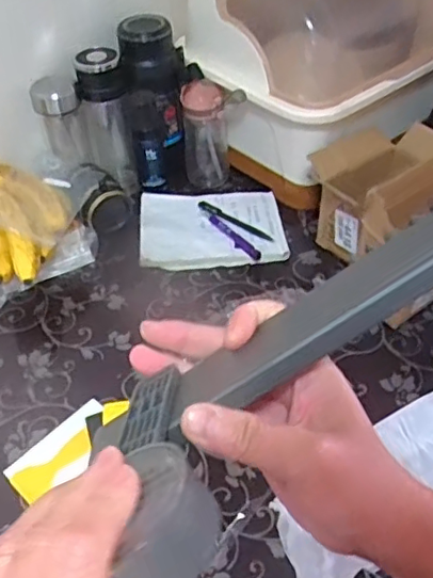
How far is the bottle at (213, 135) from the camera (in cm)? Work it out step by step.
Edge pixels: (215, 83), (193, 187)
Physical size across the line of sight ~ 16.5 cm
Size in the image = sqrt((215 - 193)**2 + (187 - 83)**2) = 106 px
Focal length ~ 630 px
Depth = focal length * physical size / size in the image = 630 * 16.5 / 106 = 98.1 cm
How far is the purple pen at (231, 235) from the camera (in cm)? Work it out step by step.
Edge pixels: (207, 216), (260, 259)
Physical size across the line of sight ~ 9.9 cm
Size in the image = sqrt((260 - 207)**2 + (259 - 216)**2) = 68 px
Depth = focal length * physical size / size in the image = 630 * 9.9 / 68 = 91.7 cm
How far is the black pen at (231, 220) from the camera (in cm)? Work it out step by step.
Edge pixels: (198, 203), (273, 241)
Physical size across the line of sight ~ 12.5 cm
Size in the image = sqrt((273 - 198)**2 + (241 - 203)**2) = 84 px
Depth = focal length * physical size / size in the image = 630 * 12.5 / 84 = 93.8 cm
